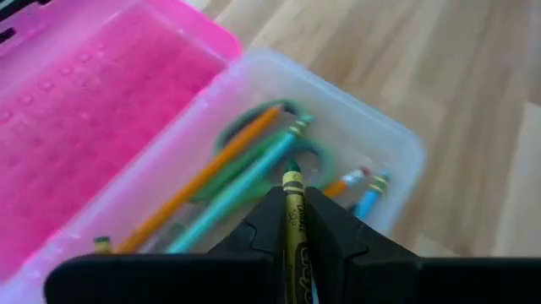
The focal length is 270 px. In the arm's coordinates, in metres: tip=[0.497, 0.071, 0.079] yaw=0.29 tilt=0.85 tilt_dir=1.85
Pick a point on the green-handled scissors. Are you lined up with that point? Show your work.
Green-handled scissors: at (254, 143)
Spot straight below the gripper: (287, 239)
Gap right in the image ≈ -0.023 m
Gap up in the image ≈ 0.066 m
Image right, in the arm's axes = (cos(yaw), sin(yaw)) = (cos(0.29), sin(0.29)) = (0.958, 0.286)
Image up, in the arm's axes = (-sin(yaw), cos(yaw)) = (-0.286, 0.958)
Move = gap right · image right + gap up · image up = -0.023 · (0.958, 0.286) + 0.066 · (-0.286, 0.958) = (-0.041, 0.057) m
Goal = tip + move = (0.497, 0.071) + (-0.041, 0.057) = (0.456, 0.128) m
Length of the move = √((-0.041)² + 0.057²) = 0.070 m
Lined up (within 0.02 m)? 0.070 ≥ 0.02, so no
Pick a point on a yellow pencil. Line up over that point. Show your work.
Yellow pencil: at (292, 215)
Spot straight below the gripper: (287, 239)
Gap right in the image ≈ -0.004 m
Gap up in the image ≈ -0.009 m, after correcting for the viewing angle (in raw pixels, the point is above the landing spot)
Image right, in the arm's axes = (cos(yaw), sin(yaw)) = (cos(0.29), sin(0.29)) = (0.958, 0.286)
Image up, in the arm's axes = (-sin(yaw), cos(yaw)) = (-0.286, 0.958)
Move = gap right · image right + gap up · image up = -0.004 · (0.958, 0.286) + (-0.009) · (-0.286, 0.958) = (-0.001, -0.010) m
Goal = tip + move = (0.497, 0.071) + (-0.001, -0.010) = (0.496, 0.061) m
Length of the move = √((-0.001)² + (-0.010)²) = 0.010 m
Lined up before the move (within 0.02 m)? 0.010 < 0.02, so yes
